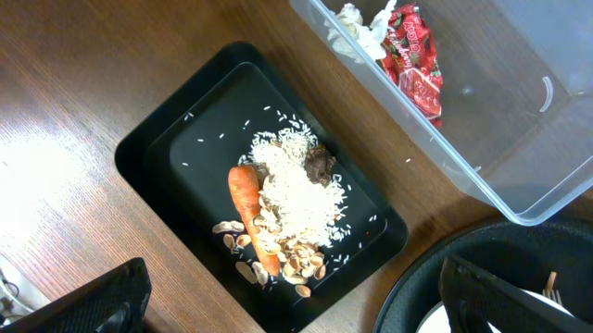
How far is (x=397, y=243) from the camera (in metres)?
0.326

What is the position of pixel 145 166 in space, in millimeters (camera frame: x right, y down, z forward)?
(-170, -1, 337)

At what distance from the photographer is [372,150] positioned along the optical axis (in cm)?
33.6

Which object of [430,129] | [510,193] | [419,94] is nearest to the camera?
[430,129]

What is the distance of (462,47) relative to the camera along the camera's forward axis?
325mm

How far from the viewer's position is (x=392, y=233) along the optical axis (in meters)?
0.337

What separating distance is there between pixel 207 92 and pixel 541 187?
0.334 m

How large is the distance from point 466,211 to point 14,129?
20.51 inches

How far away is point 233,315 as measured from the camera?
13.89 inches

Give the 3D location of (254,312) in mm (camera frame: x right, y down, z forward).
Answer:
(-48, 160, 332)

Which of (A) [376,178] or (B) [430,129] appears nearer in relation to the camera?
(B) [430,129]

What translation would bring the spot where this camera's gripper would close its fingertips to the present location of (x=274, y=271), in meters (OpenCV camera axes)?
(-0.024, 0.081, 0.238)

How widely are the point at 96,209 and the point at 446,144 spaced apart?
1.212ft

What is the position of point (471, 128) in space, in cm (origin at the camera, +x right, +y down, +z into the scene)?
(19.4, -4.4, 33.3)

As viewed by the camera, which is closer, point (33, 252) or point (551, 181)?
point (551, 181)

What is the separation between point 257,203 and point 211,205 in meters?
0.060

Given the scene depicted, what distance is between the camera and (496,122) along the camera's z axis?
0.332 meters

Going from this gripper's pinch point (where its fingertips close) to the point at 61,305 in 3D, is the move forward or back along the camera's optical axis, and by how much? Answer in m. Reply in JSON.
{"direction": "back", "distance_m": 0.031}

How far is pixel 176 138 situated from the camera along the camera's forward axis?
334 mm

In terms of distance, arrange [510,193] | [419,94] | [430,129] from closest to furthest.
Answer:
1. [430,129]
2. [510,193]
3. [419,94]

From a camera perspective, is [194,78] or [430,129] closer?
[430,129]

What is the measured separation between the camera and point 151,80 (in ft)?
1.080

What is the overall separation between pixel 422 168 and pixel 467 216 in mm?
78

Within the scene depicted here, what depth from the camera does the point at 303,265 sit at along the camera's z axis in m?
0.339

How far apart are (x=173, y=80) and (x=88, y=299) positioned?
0.991 ft

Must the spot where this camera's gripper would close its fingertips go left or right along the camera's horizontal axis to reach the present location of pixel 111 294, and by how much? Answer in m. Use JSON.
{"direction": "left", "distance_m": 0.047}

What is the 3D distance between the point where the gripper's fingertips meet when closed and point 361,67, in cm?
22.5
